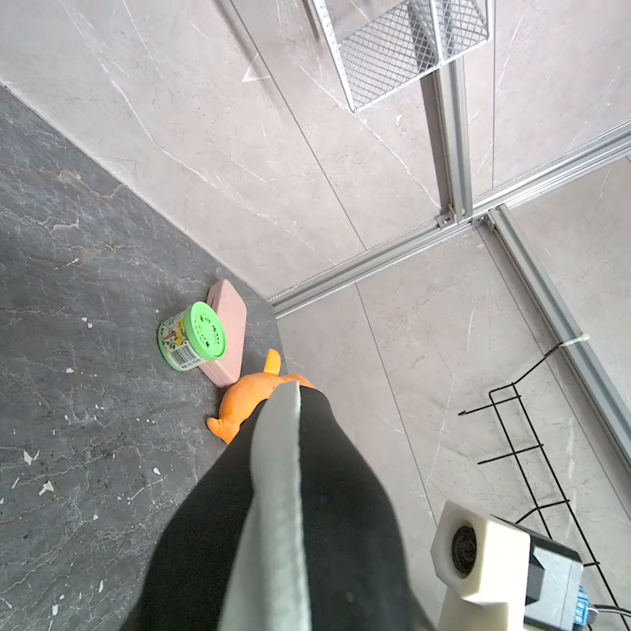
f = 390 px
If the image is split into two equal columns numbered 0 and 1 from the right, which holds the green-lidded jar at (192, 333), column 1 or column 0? column 1
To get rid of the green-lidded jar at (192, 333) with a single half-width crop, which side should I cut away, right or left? left
